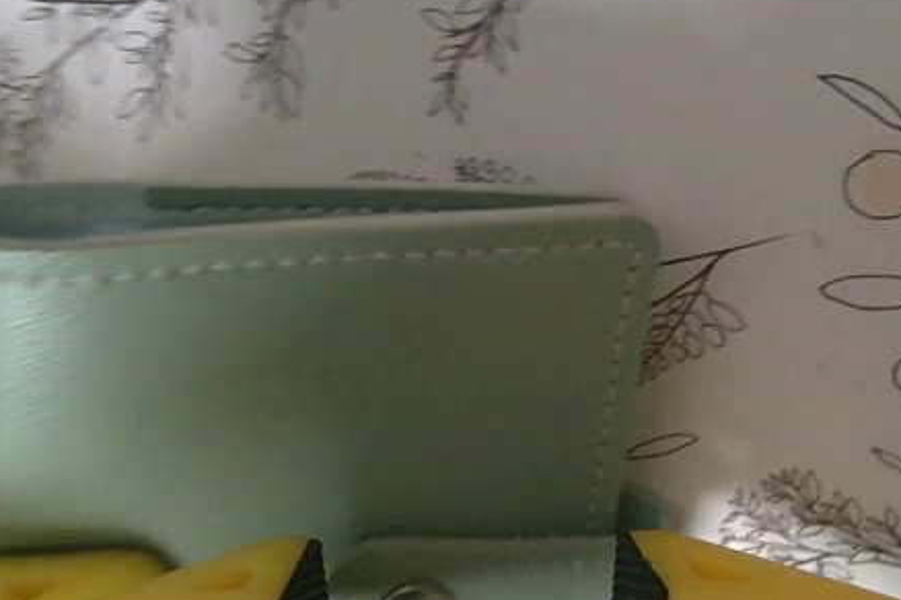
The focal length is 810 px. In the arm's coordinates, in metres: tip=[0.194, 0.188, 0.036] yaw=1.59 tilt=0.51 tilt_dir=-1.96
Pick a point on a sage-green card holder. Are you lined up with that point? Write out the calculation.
Sage-green card holder: at (196, 372)
Spot straight below the gripper: (478, 561)
Offset right in the picture ≈ -0.026 m
Offset up in the picture ≈ 0.025 m
Picture right, in the arm's axes = (cos(yaw), sin(yaw)) = (cos(1.59), sin(1.59)) = (-0.019, 1.000)
Picture up, in the arm's axes = (-sin(yaw), cos(yaw)) = (-1.000, -0.019)
Move = offset right · picture right + offset up · picture up = -0.026 · (-0.019, 1.000) + 0.025 · (-1.000, -0.019) = (-0.025, -0.026) m
Goal = tip + move = (0.194, 0.188) + (-0.025, -0.026) = (0.169, 0.162) m
Length of the move = √((-0.025)² + (-0.026)²) = 0.036 m
Lined up (within 0.02 m)? 0.036 ≥ 0.02, so no
